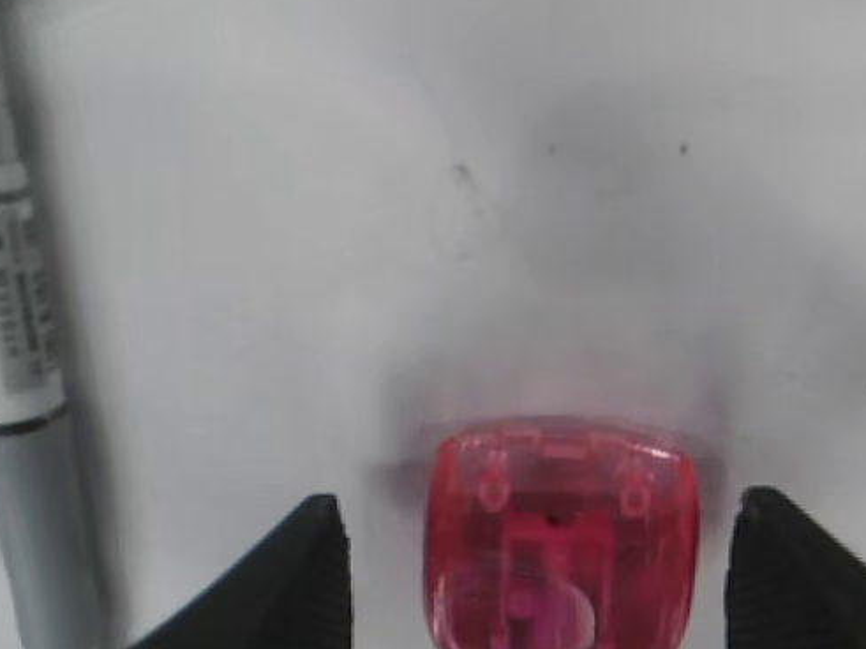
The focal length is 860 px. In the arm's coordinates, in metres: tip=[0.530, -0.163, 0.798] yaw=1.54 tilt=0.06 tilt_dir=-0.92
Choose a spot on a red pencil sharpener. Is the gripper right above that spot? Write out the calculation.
Red pencil sharpener: pixel (563, 565)
Spot straight below the gripper: (532, 516)
Offset right in the image ~ 0.004 m
Offset up in the image ~ -0.002 m
Image right, in the arm's axes = (cos(yaw), sin(yaw)) = (cos(1.54), sin(1.54)) = (0.031, 1.000)
Image up, in the arm's axes = (-sin(yaw), cos(yaw)) = (-1.000, 0.031)
Move = offset right * image right + offset up * image up = 0.004 * (0.031, 1.000) + (-0.002) * (-1.000, 0.031) = (0.002, 0.004) m
Goal = tip + move = (0.530, -0.163) + (0.002, 0.004) = (0.532, -0.159) m
Length of the move = sqrt(0.002**2 + 0.004**2) = 0.004 m
Lined up (within 0.02 m)? 0.004 < 0.02, so yes
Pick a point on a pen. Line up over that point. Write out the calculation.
Pen: pixel (25, 440)
Spot straight below the gripper: (532, 516)
Offset right in the image ~ -0.068 m
Offset up in the image ~ 0.011 m
Image right, in the arm's axes = (cos(yaw), sin(yaw)) = (cos(1.54), sin(1.54)) = (0.031, 1.000)
Image up, in the arm's axes = (-sin(yaw), cos(yaw)) = (-1.000, 0.031)
Move = offset right * image right + offset up * image up = -0.068 * (0.031, 1.000) + 0.011 * (-1.000, 0.031) = (-0.013, -0.068) m
Goal = tip + move = (0.530, -0.163) + (-0.013, -0.068) = (0.517, -0.231) m
Length of the move = sqrt((-0.013)**2 + (-0.068)**2) = 0.069 m
Lined up before moving (within 0.02 m)? 0.069 >= 0.02, so no
